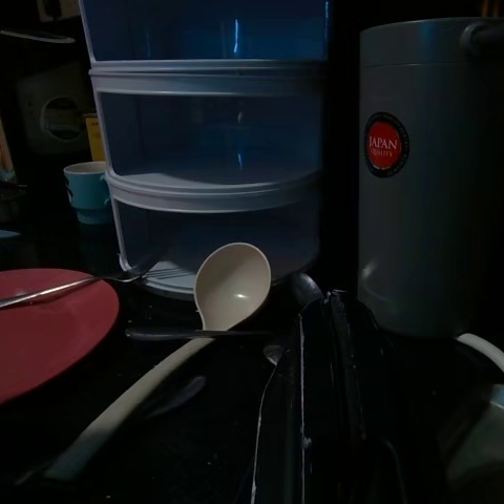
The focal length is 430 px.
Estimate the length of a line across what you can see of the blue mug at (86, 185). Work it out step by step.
Actual span ~ 9.5 cm
Endpoints: (84, 163), (92, 224)
Span in pixels = sqrt((92 - 84)**2 + (224 - 163)**2) = 62 px
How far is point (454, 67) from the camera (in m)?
0.263
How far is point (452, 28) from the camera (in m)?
0.253
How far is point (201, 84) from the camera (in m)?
0.349
